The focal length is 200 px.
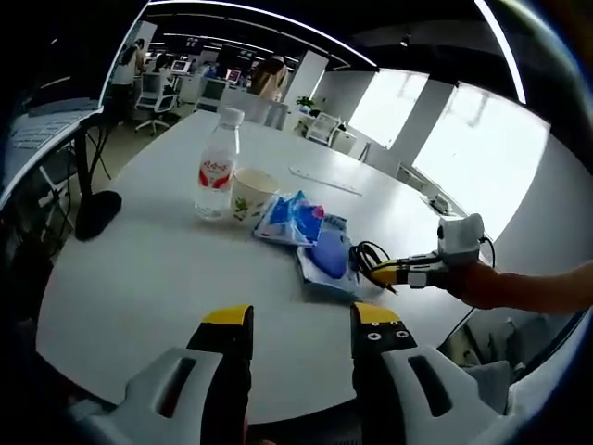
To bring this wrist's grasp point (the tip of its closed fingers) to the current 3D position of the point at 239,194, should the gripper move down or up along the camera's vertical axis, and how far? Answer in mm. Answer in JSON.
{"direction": "up", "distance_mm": 90}

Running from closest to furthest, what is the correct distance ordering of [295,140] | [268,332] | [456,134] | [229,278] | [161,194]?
1. [268,332]
2. [229,278]
3. [161,194]
4. [295,140]
5. [456,134]

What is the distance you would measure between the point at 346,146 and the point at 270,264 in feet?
11.815

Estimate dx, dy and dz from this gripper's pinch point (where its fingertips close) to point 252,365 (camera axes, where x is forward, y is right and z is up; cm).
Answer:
(3.0, -4.8, -9.6)

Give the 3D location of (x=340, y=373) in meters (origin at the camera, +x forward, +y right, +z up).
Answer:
(0.178, 0.045, -0.180)

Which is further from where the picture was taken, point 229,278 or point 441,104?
point 441,104

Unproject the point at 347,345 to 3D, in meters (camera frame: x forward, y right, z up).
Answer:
(0.215, 0.060, -0.162)

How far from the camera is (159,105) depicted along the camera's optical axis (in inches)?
67.10

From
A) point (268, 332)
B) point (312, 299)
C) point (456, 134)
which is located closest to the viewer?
point (268, 332)

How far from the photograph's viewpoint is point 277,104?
104.7cm

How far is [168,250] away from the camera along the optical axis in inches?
8.36

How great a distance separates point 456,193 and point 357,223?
252.8 centimetres

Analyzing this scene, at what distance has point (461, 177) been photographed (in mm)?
1968

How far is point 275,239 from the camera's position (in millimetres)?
305

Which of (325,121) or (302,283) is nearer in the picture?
(302,283)

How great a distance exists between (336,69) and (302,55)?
55.03 inches

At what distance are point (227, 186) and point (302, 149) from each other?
2.204ft

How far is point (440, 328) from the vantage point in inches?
11.63

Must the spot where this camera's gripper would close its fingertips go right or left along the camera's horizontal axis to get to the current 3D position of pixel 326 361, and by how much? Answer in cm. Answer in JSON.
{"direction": "right", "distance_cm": 3.1}

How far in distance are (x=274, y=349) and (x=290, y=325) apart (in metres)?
0.039

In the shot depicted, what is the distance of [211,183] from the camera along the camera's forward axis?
247 mm

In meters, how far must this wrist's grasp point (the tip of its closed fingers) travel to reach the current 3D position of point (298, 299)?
0.135

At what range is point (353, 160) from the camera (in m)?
1.175

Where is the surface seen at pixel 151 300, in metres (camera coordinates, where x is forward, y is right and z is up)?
(0.153, -0.165, -0.087)

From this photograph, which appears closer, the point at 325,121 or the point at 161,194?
the point at 161,194

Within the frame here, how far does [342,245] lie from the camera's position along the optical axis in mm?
372

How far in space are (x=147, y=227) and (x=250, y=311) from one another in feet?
0.751
